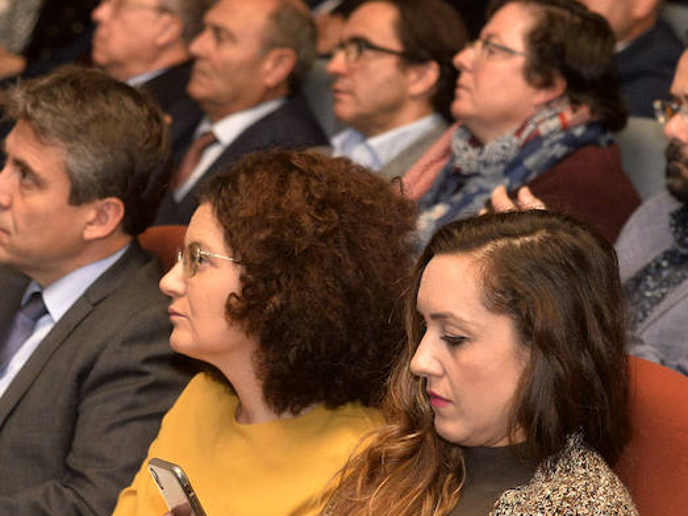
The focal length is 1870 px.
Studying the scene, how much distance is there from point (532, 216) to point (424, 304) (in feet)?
0.57

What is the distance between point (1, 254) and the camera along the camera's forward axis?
314 cm

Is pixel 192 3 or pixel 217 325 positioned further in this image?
pixel 192 3

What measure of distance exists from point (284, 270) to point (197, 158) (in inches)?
89.9

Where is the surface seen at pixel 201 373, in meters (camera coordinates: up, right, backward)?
(-0.17, -0.21, -2.76)

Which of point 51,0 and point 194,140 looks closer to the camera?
point 194,140

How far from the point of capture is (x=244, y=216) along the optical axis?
102 inches

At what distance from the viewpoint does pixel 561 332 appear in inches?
87.7

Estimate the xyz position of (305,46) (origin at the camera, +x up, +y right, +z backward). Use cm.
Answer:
(55, -10, -486)

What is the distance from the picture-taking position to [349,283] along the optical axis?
257cm

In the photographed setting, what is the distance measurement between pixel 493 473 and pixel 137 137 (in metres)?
1.17

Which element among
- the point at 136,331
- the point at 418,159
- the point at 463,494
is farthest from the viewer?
the point at 418,159

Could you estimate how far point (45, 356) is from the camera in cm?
306

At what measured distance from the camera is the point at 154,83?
16.9 feet

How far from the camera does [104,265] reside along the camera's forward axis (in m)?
3.22

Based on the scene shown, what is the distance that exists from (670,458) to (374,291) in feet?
1.61

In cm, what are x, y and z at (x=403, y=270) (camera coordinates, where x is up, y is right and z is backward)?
(-2, 8, -263)

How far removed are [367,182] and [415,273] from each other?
25 centimetres

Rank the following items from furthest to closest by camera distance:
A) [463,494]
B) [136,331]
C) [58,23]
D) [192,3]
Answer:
[58,23] → [192,3] → [136,331] → [463,494]

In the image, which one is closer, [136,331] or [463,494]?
[463,494]

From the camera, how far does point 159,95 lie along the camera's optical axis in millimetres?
5099

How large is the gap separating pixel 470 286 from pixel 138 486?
2.49ft

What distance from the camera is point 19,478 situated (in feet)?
9.92
